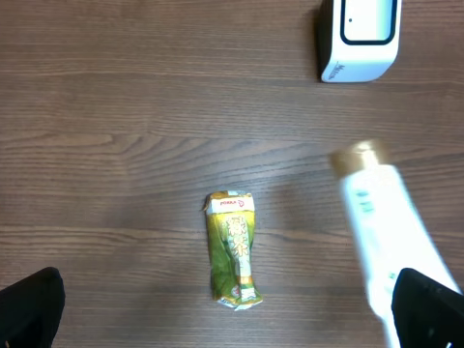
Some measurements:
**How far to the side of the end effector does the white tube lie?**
Right 0.131 m

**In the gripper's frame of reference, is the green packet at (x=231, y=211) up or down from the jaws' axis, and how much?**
Down 0.129 m

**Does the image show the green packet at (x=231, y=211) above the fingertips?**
Yes

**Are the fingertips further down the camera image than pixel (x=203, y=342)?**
No

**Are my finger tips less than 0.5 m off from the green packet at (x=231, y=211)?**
Yes

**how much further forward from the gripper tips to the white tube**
About 0.121 m

